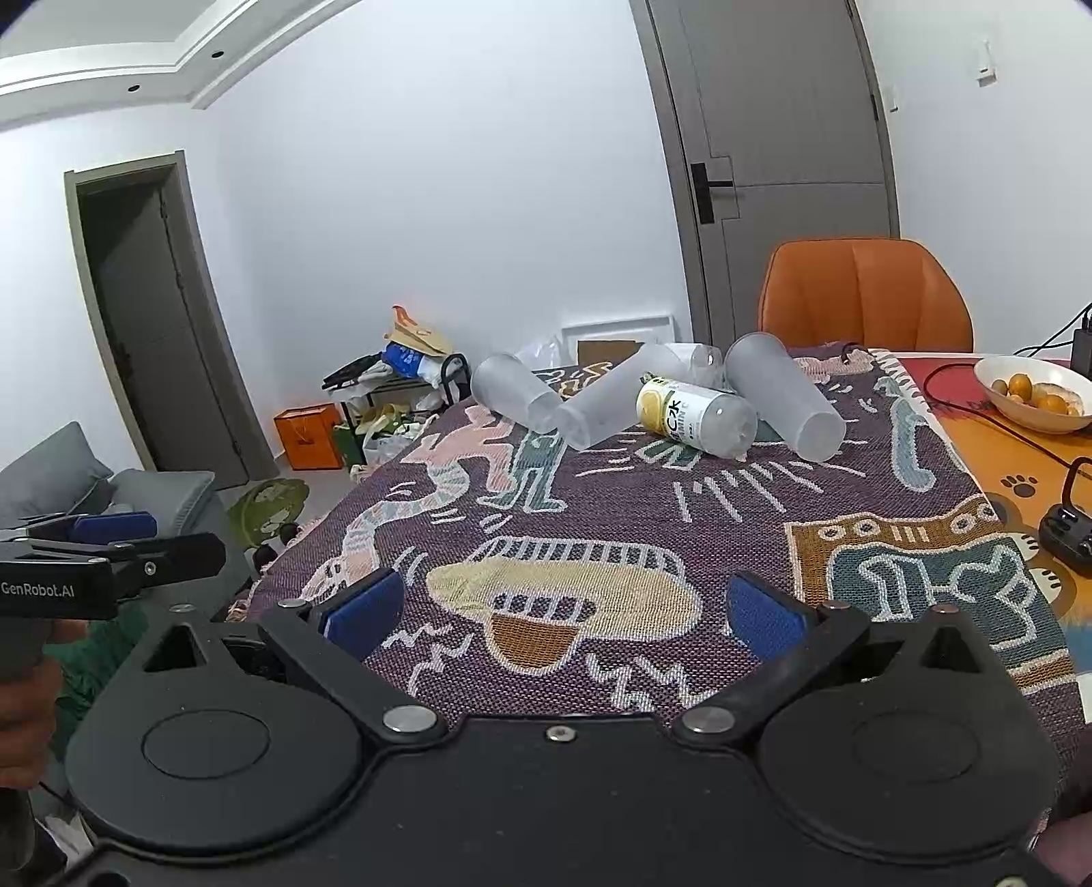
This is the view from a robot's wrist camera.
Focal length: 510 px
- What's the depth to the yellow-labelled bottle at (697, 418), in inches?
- Roughly 18.8 inches.
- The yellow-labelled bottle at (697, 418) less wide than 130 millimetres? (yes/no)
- yes
